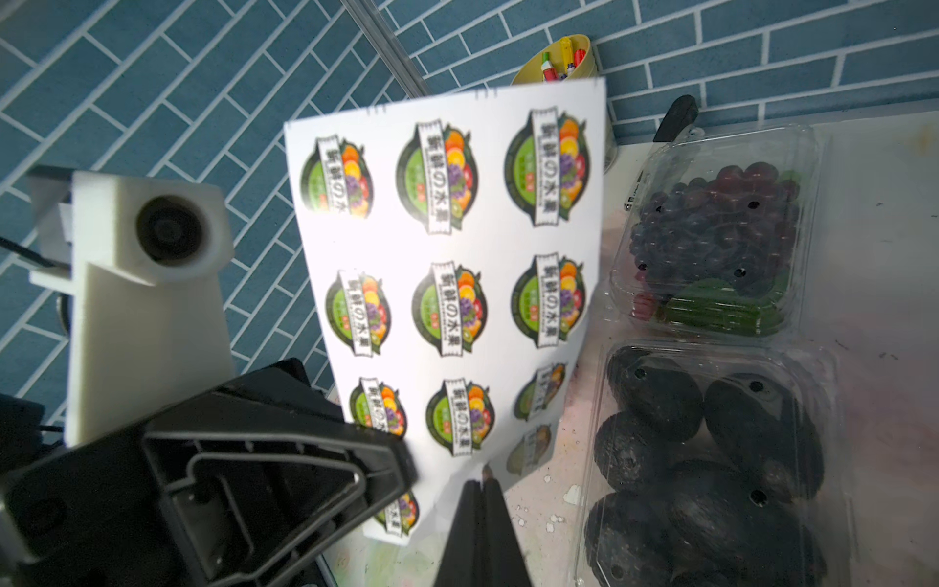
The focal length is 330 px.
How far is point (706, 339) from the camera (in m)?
0.279
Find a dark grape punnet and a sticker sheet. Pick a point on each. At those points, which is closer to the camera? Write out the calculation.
Dark grape punnet: at (711, 238), depth ≈ 28.9 cm
Sticker sheet: at (458, 254), depth ≈ 8.2 cm
Comparison: 8.2 < 28.9
Closer to the camera: sticker sheet
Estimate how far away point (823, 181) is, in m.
0.343
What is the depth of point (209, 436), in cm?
9.1
